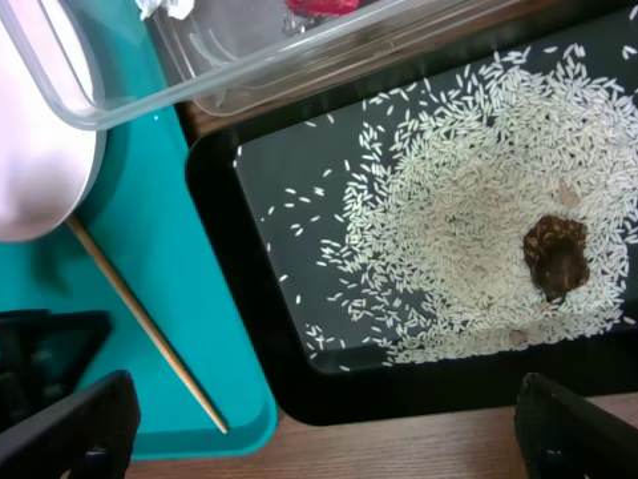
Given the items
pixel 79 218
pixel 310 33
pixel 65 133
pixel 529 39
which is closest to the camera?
pixel 310 33

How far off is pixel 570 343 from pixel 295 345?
17.0cm

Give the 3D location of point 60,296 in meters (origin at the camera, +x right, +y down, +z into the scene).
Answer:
(-0.204, 0.045, 0.342)

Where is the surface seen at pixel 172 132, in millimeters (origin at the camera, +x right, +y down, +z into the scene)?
(-89, -65, 262)

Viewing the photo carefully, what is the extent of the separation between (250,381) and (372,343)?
0.10 m

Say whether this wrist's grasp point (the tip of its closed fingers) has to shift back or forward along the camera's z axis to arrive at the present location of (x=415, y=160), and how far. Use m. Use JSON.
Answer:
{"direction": "forward", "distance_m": 0.143}

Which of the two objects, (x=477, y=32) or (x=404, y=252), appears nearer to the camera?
(x=477, y=32)

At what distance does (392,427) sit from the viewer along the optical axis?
0.986 ft

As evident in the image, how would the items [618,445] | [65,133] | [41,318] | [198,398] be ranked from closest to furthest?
[618,445] < [41,318] < [65,133] < [198,398]

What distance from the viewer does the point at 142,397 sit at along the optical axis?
1.163ft

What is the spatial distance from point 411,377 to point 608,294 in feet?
0.41

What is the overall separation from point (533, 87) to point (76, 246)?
318 mm

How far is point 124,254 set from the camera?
314mm

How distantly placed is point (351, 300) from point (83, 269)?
206 mm

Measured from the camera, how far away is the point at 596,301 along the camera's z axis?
0.778ft

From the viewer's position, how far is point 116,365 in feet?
1.15

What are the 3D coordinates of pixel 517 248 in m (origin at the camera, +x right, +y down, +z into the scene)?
(0.111, 0.005, 0.238)

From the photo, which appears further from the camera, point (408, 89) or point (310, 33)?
point (408, 89)

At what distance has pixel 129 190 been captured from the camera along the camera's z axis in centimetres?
29.5

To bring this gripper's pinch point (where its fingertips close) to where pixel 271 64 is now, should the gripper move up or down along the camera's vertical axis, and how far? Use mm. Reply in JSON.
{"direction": "up", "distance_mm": 97}

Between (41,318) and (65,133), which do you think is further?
(65,133)

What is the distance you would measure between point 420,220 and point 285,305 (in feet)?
0.35

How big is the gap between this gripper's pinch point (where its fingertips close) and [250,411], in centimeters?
26.0

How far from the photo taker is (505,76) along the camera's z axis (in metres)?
0.21

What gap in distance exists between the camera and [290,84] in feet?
0.80

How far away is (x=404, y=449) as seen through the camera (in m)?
0.30

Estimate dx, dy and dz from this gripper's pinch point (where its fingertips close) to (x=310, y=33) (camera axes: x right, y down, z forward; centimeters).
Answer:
(-0.4, -10.1, 4.4)
